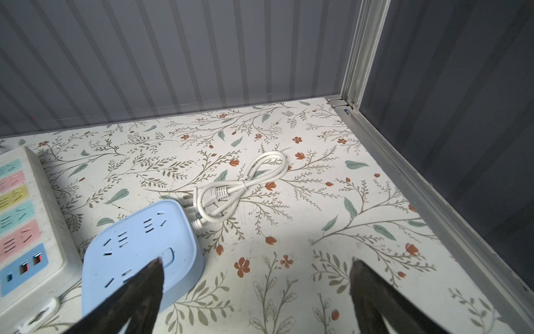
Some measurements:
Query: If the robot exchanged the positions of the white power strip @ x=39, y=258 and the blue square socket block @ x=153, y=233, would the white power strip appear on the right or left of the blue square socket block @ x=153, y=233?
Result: right
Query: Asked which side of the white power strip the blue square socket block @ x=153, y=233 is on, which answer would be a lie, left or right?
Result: left
